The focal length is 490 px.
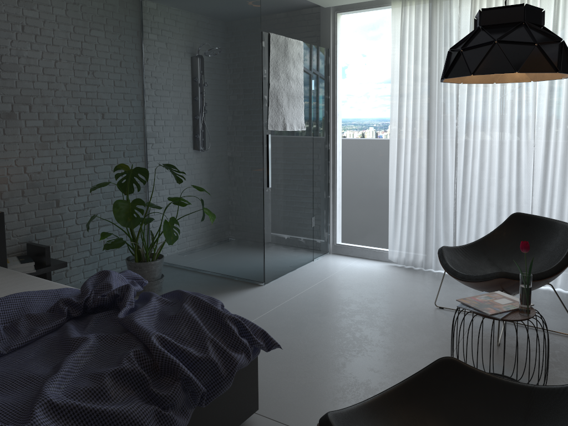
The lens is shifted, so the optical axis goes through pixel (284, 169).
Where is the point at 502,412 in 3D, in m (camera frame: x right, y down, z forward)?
(0.75, 0.83, 1.68)

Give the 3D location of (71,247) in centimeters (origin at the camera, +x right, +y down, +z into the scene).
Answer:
(-180, 66, 415)

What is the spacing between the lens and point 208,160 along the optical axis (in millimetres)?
4358

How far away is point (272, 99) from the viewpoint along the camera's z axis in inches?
161

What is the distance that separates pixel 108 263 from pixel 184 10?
2394mm

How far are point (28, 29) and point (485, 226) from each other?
13.3 ft

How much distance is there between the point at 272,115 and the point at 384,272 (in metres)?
1.76

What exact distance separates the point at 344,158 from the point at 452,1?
1.76 metres

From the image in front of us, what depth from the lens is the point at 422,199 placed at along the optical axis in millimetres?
4510

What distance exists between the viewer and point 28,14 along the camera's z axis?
3.75m

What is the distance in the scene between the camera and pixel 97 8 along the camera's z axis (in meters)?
4.26

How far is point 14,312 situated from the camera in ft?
6.91

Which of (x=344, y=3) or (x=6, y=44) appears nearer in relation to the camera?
(x=6, y=44)

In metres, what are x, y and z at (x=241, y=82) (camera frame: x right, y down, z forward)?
(-0.35, -0.72, 4.09)

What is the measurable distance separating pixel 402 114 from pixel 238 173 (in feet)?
5.31

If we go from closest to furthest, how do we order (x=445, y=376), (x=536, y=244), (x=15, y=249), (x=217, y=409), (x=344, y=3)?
(x=445, y=376) < (x=217, y=409) < (x=536, y=244) < (x=15, y=249) < (x=344, y=3)

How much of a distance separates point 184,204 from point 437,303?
7.15 ft

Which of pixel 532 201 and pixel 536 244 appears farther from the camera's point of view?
pixel 532 201

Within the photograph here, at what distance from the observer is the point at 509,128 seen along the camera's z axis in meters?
4.07

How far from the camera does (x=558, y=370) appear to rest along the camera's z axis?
8.81ft

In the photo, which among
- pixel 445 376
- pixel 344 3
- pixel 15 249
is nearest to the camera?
pixel 445 376

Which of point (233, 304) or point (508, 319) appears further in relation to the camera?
point (233, 304)

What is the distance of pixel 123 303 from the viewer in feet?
6.80
